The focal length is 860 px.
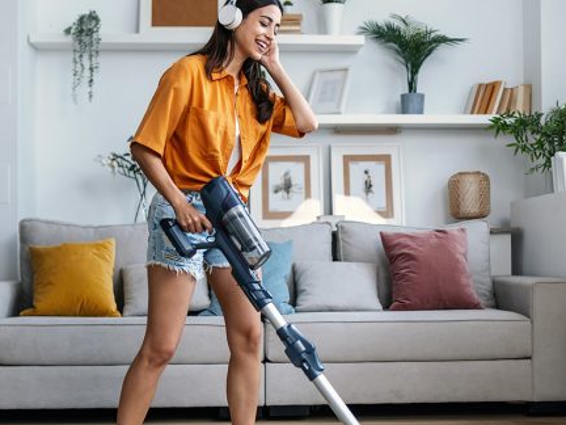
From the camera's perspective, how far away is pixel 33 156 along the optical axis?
14.6 feet

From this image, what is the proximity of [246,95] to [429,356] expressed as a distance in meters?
1.54

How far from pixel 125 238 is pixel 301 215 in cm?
99

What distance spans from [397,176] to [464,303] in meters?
1.02

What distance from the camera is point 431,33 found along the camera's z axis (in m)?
4.68

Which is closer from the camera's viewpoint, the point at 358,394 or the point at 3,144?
the point at 358,394

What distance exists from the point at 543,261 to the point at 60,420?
2280 mm

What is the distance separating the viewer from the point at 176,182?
2.37 metres

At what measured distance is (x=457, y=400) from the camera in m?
3.48

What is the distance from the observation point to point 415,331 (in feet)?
11.4

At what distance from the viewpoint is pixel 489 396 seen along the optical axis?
3486 mm

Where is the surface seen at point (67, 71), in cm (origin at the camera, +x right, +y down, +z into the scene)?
(-114, -75, 453)

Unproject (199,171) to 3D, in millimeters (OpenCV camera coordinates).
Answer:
(-227, -113, 2336)

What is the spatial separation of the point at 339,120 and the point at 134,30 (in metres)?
1.20

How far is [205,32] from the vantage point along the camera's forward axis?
4.47 m

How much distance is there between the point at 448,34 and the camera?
4.74m

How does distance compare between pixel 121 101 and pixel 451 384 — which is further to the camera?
pixel 121 101

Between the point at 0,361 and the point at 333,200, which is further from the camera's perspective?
the point at 333,200

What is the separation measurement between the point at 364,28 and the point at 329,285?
5.18ft

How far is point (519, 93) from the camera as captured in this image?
458cm

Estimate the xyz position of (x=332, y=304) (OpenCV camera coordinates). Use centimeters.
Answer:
(22, 41, 377)
